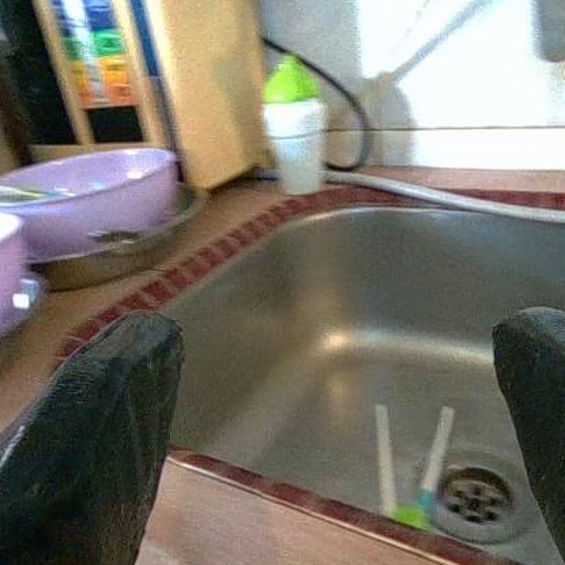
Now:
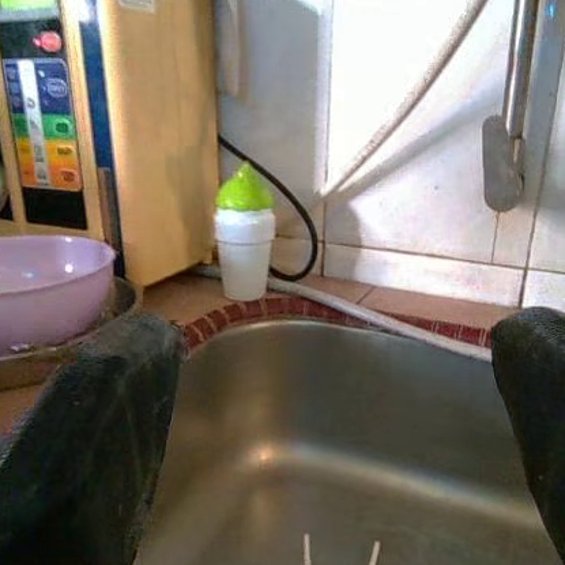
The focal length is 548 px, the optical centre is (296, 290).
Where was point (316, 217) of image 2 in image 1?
[366, 103]
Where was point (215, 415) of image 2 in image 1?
[285, 304]
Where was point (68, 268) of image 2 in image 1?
[133, 173]
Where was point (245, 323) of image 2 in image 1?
[304, 215]
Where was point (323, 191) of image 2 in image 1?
[370, 75]
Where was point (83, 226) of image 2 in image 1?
[141, 138]
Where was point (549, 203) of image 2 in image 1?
out of view
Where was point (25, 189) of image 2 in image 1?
[84, 111]
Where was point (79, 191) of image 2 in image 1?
[135, 104]
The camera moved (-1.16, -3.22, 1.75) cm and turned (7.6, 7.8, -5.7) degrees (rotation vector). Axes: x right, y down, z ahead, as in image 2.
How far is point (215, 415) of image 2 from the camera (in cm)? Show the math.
Match in image 1: (285, 304)
Lens distortion: small
Corrected for the turn = (285, 304) rotated by (-7.6, -7.8, 5.7) degrees = (204, 373)
Disparity in y = 373 − 415 = -42 px
Pixels from centre = 373 − 290 = 83 px
Depth = (focal length × move down − pixels from centre × move ahead) / disparity = (548 × (-3.22) − 83 × 1.75) / (-42) = (-1764.56 − 145.25) / (-42) = -1909.81 / (-42) = 45.5 cm
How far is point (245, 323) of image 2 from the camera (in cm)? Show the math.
Match in image 1: (304, 215)
Lens distortion: small
Corrected for the turn = (304, 215) rotated by (-7.6, -7.8, 5.7) degrees = (233, 285)
Disparity in y = 285 − 323 = -38 px
Pixels from centre = 285 − 290 = -5 px
Depth = (focal length × move down − pixels from centre × move ahead) / disparity = (548 × (-3.22) − (-5) × 1.75) / (-38) = (-1764.56 − (-8.75)) / (-38) = -1755.81 / (-38) = 46.2 cm
